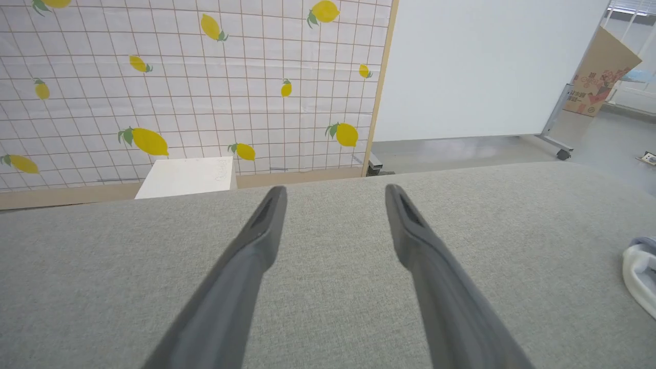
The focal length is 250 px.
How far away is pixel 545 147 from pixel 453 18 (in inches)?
41.35

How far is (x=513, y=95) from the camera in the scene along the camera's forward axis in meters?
1.21

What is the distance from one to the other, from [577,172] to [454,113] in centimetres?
79.3

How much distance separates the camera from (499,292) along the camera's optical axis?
0.21m

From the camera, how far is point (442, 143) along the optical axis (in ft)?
4.32

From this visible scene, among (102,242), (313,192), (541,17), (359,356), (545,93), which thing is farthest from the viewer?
(545,93)

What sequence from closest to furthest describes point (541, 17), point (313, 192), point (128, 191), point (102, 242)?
point (102, 242) → point (313, 192) → point (128, 191) → point (541, 17)

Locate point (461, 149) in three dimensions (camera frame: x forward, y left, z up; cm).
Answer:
(131.3, -71.2, 13.3)

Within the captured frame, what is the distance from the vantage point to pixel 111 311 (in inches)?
6.80

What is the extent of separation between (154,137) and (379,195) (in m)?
0.69

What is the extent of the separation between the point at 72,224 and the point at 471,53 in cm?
128.9

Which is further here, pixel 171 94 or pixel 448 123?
pixel 448 123

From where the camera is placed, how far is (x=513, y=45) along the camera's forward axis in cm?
105.2

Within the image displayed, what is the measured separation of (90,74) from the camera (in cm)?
57.7

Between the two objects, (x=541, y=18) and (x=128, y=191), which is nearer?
(x=128, y=191)

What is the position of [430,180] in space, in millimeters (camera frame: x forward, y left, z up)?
(375, -155, -9)

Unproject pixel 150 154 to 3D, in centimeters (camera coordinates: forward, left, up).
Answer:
(72.5, 52.1, 5.9)

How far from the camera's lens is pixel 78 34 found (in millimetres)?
528

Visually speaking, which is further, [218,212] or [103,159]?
[103,159]

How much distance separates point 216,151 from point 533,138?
1780 mm

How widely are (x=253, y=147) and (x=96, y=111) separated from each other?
410 mm

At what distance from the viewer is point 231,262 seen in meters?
0.07

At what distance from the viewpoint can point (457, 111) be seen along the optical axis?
1169 millimetres
